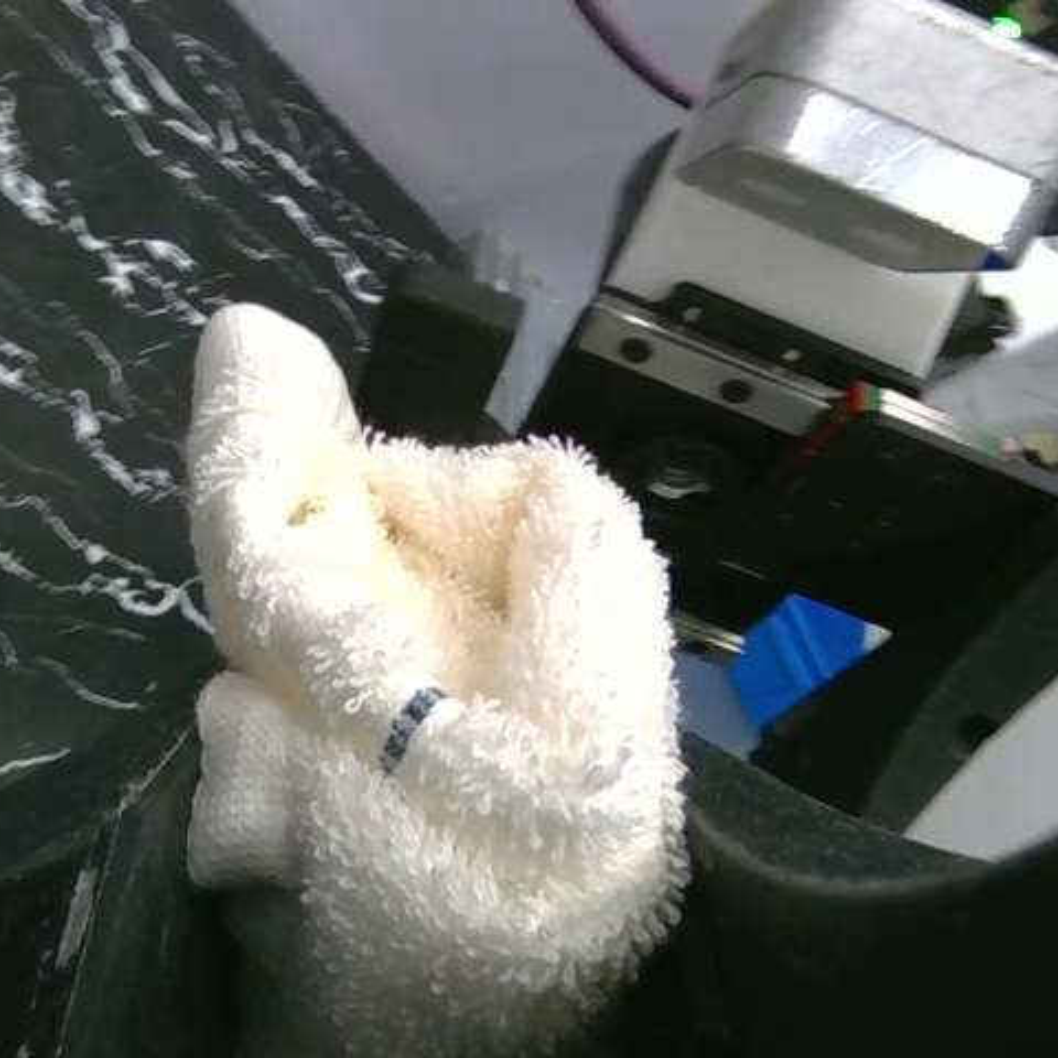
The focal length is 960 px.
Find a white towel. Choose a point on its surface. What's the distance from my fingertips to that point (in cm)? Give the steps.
Where the fingertips would meet: pixel (410, 658), depth ≈ 14.9 cm
White towel: pixel (437, 825), depth ≈ 7.9 cm
Ahead = object depth - fingertip depth = 7.9 - 14.9 = -7.0 cm
Right of the fingertips ≈ 0.3 cm
Down from the fingertips ≈ 0.5 cm
Total distance = √(ahead² + right² + down²) = √((-7.0)² + 0.3² + 0.5²) = 7.0 cm
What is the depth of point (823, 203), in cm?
13.4
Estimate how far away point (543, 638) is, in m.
0.088
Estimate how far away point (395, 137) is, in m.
0.668
